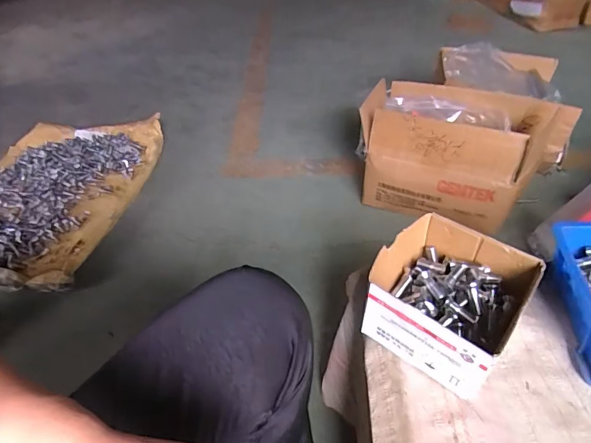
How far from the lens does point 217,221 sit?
1.15 meters

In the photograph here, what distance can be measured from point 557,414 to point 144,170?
3.987 feet

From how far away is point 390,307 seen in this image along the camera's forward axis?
1.340 ft

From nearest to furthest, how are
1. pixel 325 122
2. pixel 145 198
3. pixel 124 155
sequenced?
1. pixel 145 198
2. pixel 124 155
3. pixel 325 122

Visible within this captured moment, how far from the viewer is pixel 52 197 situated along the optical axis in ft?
4.01

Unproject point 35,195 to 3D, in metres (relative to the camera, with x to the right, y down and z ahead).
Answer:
(-0.763, -0.076, 1.227)

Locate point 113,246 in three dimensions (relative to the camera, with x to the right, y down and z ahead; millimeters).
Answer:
(-464, 65, 1065)

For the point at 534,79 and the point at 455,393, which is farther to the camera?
the point at 534,79

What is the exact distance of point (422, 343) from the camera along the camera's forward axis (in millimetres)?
405

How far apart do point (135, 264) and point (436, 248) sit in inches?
30.13

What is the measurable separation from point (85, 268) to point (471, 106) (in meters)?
1.03

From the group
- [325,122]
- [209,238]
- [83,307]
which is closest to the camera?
[83,307]

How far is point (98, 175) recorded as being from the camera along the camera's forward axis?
131.0 cm

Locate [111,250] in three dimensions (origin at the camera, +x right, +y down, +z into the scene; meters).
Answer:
(-0.463, 0.072, 1.052)

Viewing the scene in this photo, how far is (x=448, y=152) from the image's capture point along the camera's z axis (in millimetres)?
971

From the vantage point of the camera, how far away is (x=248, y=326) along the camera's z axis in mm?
361

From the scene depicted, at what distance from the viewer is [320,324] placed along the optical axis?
0.89 m

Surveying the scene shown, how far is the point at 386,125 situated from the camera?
100.4 cm

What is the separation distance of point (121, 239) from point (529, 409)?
978mm

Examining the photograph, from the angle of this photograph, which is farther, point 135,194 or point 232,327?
point 135,194

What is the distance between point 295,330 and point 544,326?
11.96 inches

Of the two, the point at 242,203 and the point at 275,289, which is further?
the point at 242,203

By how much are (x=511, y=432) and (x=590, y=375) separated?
11.1 centimetres
